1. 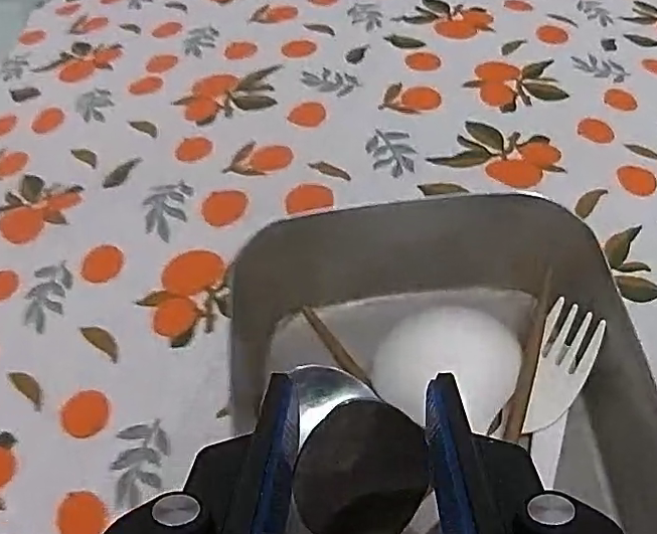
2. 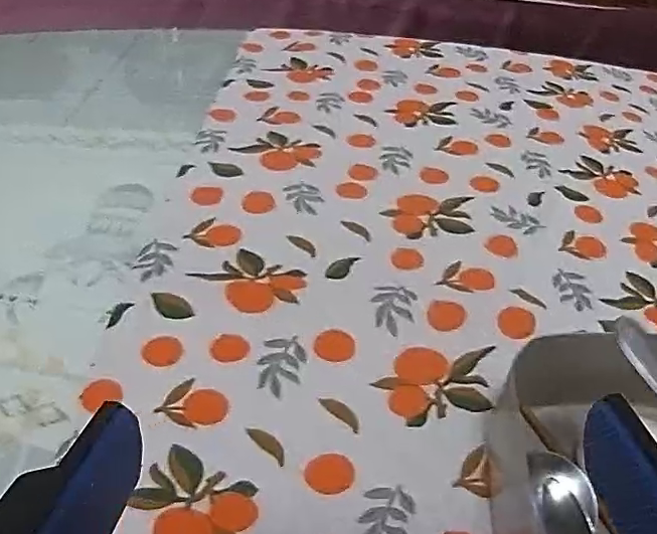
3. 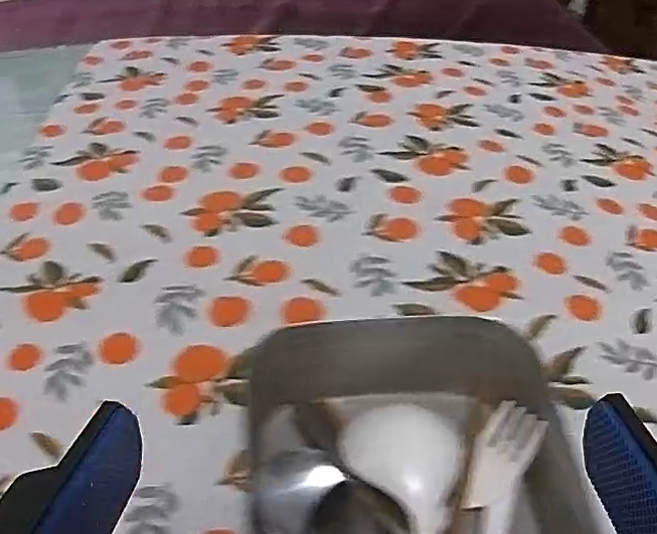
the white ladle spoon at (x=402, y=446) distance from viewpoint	9.7 in.
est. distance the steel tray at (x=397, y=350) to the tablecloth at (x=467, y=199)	7.1 in.
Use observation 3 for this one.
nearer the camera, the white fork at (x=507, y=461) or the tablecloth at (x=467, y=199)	The white fork.
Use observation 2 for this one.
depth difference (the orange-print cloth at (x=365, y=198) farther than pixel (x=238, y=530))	6.8 in.
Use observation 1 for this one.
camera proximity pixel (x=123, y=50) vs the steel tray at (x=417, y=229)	The steel tray at (x=417, y=229).
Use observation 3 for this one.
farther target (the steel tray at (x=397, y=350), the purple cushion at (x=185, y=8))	The purple cushion.
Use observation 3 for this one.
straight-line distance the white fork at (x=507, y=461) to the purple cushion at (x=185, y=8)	38.2 in.
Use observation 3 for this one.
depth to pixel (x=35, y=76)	21.8 in.
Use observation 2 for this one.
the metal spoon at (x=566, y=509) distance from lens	8.9 in.
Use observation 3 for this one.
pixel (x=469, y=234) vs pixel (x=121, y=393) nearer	Pixel (x=121, y=393).
